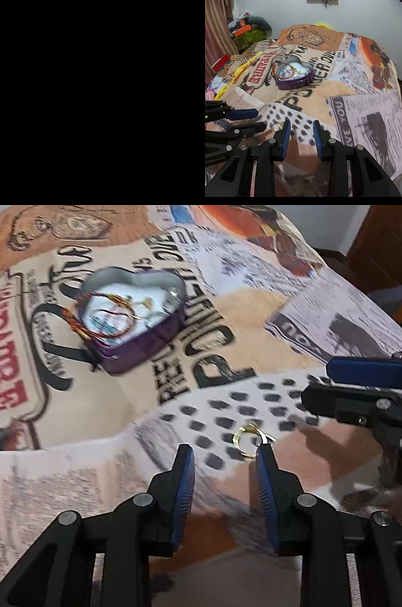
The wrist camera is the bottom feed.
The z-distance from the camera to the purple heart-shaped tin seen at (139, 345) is 194 millimetres.
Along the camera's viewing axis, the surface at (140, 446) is 151 millimetres out.
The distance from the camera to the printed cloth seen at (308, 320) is 247 millimetres.
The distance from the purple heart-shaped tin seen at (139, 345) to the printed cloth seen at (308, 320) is 180 millimetres.
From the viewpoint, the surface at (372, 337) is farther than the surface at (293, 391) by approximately 97 millimetres.
